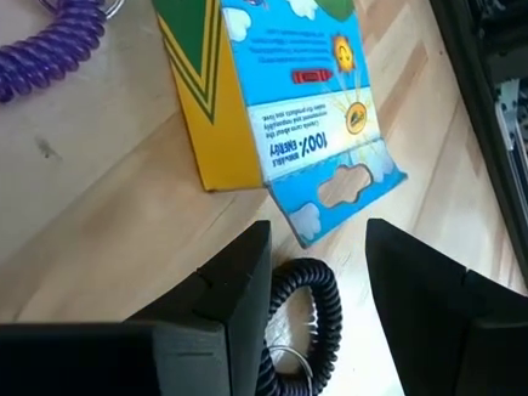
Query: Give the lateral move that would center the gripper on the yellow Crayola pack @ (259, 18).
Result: left 1.8 cm
